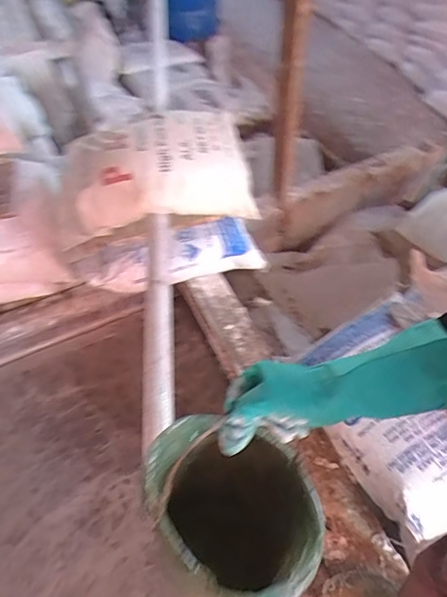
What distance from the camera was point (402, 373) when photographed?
422 mm

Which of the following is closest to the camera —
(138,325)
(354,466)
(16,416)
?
(354,466)

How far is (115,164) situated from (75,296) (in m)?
0.56

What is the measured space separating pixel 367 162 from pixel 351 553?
1.40 meters

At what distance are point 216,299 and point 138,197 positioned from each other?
458 mm

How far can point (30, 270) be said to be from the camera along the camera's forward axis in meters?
1.32

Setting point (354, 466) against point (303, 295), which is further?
point (303, 295)

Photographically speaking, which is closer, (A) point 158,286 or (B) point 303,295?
(A) point 158,286

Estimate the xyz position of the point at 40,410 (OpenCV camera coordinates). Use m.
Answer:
(-0.634, 0.389, 1.518)

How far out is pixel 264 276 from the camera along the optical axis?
181.0cm

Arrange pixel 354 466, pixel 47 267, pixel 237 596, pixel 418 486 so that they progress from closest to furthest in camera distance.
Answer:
1. pixel 237 596
2. pixel 418 486
3. pixel 354 466
4. pixel 47 267

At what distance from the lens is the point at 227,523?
2.267ft

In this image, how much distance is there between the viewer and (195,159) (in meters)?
1.20

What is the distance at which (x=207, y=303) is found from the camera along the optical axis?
1467 mm

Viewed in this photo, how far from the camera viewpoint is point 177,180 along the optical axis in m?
1.19

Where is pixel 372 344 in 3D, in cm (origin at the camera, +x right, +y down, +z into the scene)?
(39.1, 12.1, 114.7)

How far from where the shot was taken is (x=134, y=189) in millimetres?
1163

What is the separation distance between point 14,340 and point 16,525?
582 mm

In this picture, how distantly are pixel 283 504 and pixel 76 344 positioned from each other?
46.01 inches

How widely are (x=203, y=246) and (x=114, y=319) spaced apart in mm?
486

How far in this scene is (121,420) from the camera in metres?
1.48

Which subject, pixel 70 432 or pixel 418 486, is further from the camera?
pixel 70 432

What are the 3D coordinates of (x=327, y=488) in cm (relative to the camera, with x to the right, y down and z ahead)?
(27.0, 49.5, 113.9)
